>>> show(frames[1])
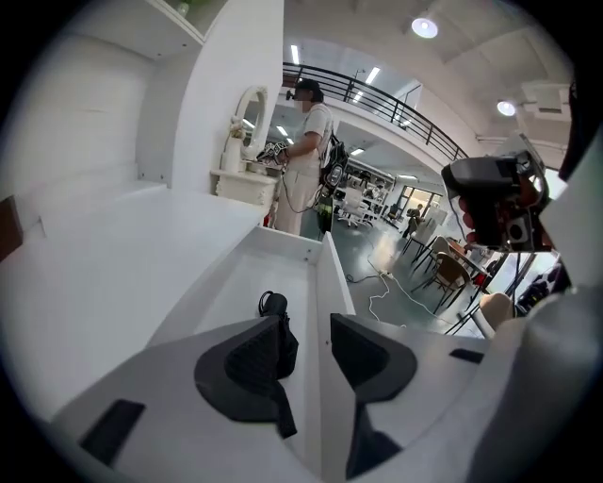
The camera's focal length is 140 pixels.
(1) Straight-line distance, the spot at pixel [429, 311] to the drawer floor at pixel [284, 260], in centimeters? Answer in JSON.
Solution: {"answer_cm": 217.4}
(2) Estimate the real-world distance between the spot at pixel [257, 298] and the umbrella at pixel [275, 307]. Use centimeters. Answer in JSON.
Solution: {"answer_cm": 6.3}
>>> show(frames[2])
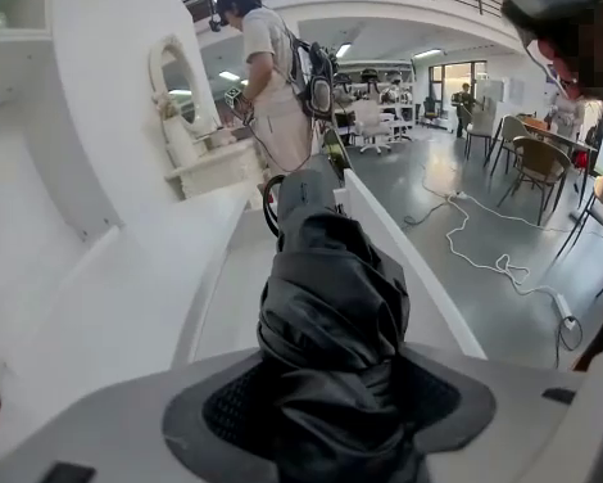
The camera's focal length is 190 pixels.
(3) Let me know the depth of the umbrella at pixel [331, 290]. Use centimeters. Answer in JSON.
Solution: {"answer_cm": 8.5}
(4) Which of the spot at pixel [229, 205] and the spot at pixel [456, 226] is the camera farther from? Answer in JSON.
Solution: {"answer": "spot at pixel [456, 226]"}
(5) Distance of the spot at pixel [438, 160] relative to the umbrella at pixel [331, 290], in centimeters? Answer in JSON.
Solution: {"answer_cm": 330.9}
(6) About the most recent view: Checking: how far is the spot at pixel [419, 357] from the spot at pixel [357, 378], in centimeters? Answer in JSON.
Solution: {"answer_cm": 3.2}
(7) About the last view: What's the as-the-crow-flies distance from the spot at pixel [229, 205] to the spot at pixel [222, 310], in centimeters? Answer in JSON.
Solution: {"answer_cm": 17.9}
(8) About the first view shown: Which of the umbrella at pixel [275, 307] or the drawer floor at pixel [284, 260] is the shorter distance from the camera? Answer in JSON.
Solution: {"answer": "umbrella"}
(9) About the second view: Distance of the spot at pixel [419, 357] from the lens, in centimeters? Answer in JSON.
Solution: {"answer_cm": 7.2}
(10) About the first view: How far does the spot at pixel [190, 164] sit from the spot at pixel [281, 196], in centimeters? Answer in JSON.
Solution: {"answer_cm": 72.1}
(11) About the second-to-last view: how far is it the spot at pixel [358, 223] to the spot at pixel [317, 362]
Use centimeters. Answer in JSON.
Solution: {"answer_cm": 394.9}
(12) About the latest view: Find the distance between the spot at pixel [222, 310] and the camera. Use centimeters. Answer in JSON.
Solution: {"answer_cm": 30.8}
